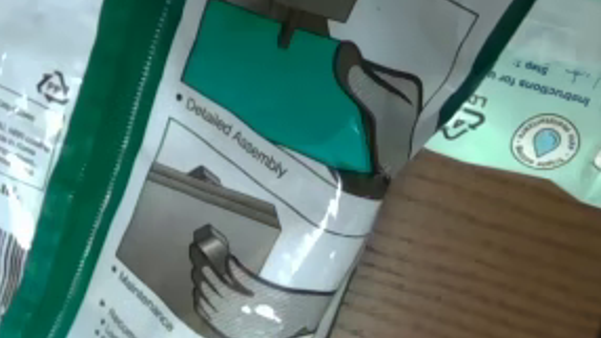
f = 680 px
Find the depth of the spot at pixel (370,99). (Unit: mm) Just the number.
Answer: 123
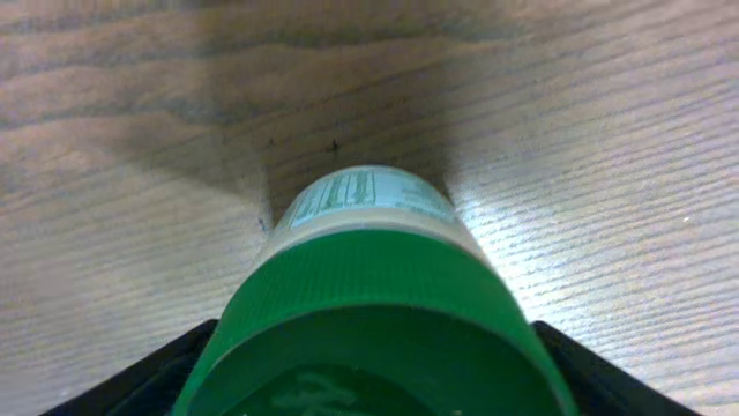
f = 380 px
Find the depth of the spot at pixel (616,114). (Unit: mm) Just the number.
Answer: 123
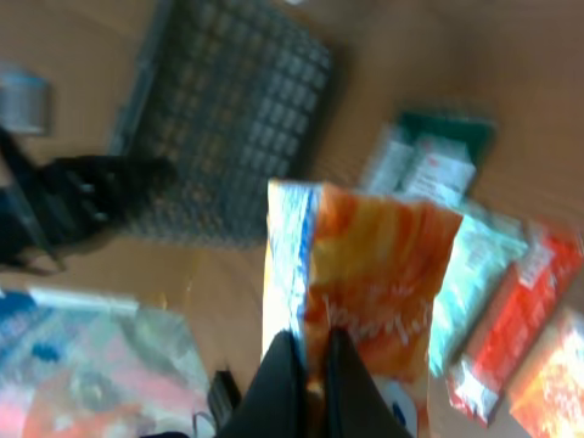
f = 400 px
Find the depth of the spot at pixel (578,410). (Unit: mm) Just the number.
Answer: 227
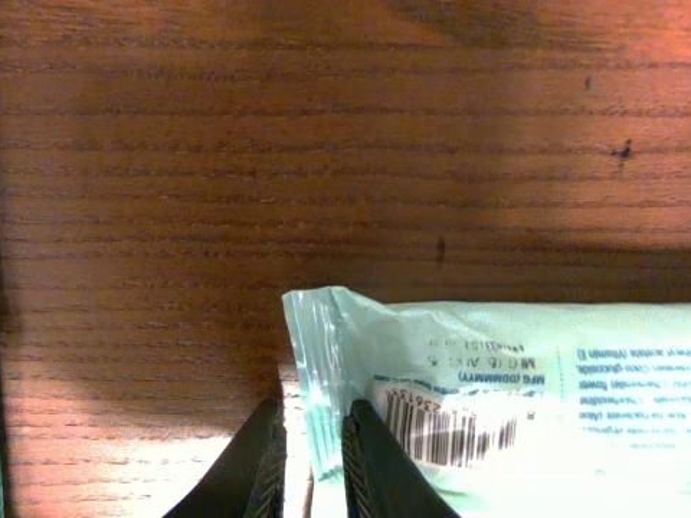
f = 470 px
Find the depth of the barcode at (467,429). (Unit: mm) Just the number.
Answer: 90
